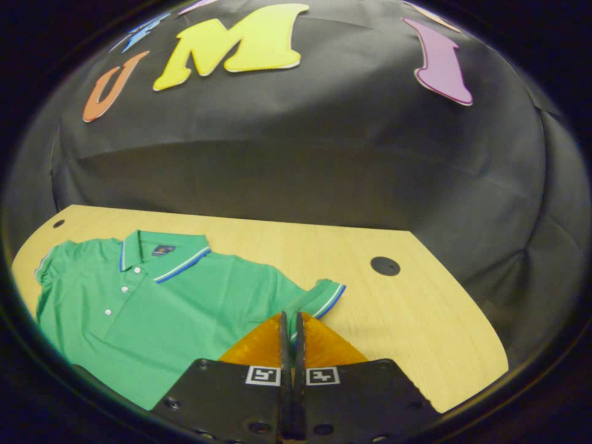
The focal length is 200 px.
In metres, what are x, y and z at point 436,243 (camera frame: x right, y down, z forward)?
(0.357, 0.058, 0.406)

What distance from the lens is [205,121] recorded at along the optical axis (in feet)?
0.976

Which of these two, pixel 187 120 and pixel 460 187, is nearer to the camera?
pixel 187 120

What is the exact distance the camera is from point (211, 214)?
41.4 centimetres

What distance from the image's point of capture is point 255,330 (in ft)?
0.350

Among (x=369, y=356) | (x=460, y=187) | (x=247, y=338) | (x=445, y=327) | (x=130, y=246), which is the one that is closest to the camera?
(x=247, y=338)

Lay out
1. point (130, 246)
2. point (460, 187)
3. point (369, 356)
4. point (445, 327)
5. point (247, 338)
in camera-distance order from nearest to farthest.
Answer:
point (247, 338) → point (369, 356) → point (445, 327) → point (130, 246) → point (460, 187)

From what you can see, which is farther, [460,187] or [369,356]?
[460,187]

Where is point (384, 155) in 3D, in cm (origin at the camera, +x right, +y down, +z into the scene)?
(16.5, -14.3, 32.3)

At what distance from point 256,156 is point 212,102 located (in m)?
0.157

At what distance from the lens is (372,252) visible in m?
0.342

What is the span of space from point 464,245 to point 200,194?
2.133 ft

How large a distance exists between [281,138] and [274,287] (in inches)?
10.68

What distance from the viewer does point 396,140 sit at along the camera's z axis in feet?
0.993

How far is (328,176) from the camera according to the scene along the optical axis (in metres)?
0.358

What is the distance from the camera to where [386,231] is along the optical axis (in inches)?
16.68

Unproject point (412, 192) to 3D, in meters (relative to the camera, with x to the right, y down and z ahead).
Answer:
(0.250, -0.075, 0.365)

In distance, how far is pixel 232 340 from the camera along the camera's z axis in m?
0.159

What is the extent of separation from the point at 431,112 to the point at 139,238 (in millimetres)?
619

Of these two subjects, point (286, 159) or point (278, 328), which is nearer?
point (278, 328)

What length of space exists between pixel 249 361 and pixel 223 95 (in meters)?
0.413

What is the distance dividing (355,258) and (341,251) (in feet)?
0.097

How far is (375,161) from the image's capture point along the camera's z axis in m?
0.333
